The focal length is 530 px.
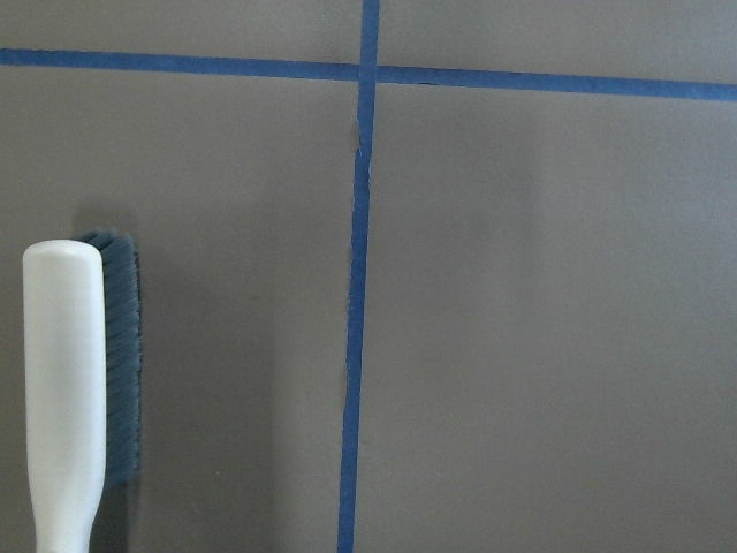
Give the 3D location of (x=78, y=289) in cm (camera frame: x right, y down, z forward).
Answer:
(-14.7, 0.8, 26.8)

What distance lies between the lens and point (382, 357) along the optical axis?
0.33 m

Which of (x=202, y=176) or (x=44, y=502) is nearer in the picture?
(x=44, y=502)

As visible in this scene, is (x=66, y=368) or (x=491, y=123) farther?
(x=491, y=123)

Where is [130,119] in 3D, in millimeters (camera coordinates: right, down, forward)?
(-144, -94, 320)

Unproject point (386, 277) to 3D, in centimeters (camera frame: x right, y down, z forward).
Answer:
(1.0, 0.1, 32.7)

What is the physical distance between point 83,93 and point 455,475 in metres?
0.33

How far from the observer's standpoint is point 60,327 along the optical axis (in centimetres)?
26.8

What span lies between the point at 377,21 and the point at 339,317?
0.591 ft

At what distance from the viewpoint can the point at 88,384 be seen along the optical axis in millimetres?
272

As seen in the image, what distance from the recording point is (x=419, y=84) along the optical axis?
0.32 metres

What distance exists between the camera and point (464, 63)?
0.32 metres

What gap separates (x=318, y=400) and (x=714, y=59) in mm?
320

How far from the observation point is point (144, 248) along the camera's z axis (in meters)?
0.32

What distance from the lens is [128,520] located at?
33.0 centimetres

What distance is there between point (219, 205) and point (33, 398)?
14.2 cm

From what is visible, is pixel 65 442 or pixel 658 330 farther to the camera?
pixel 658 330

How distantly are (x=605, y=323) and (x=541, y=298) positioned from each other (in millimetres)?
42

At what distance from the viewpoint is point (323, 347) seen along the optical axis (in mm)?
328

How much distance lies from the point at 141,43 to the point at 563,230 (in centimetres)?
27.9

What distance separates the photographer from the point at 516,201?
32.6 cm
